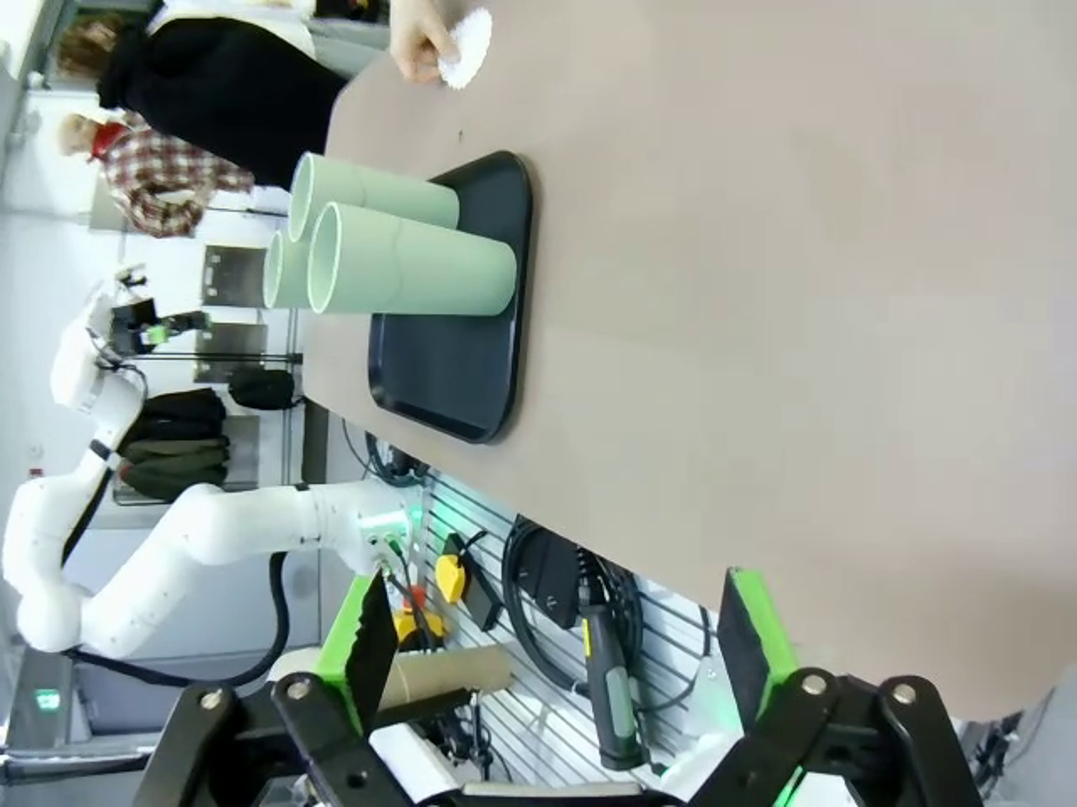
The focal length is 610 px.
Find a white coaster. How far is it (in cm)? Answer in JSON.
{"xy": [473, 34], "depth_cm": 58.2}
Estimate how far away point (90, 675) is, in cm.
349.8
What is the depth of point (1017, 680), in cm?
19.3
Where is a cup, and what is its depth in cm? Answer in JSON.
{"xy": [376, 261], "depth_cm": 42.3}
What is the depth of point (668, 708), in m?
0.56
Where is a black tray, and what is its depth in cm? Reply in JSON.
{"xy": [443, 374], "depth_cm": 61.8}
